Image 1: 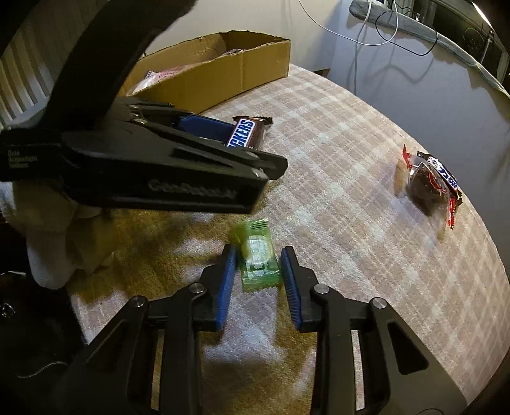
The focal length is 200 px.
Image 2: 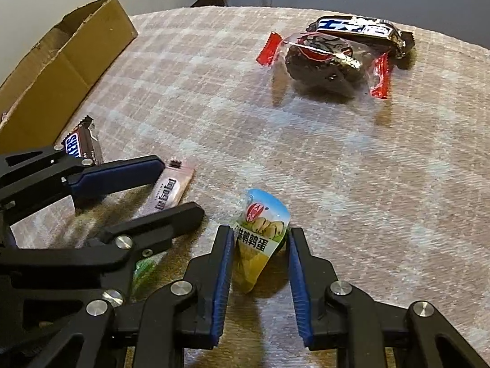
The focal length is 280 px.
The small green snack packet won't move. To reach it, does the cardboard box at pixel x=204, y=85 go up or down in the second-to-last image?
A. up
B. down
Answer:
B. down
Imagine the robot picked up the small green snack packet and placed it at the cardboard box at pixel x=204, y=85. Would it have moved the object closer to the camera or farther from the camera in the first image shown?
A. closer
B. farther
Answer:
B. farther
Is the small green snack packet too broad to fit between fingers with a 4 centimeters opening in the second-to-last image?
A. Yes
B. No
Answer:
B. No
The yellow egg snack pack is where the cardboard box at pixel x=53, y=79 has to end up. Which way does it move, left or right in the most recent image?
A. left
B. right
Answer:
B. right
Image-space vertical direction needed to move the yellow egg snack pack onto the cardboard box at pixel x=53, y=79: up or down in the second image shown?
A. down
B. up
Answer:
B. up
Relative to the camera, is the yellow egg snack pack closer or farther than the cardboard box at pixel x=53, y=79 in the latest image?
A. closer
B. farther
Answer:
A. closer
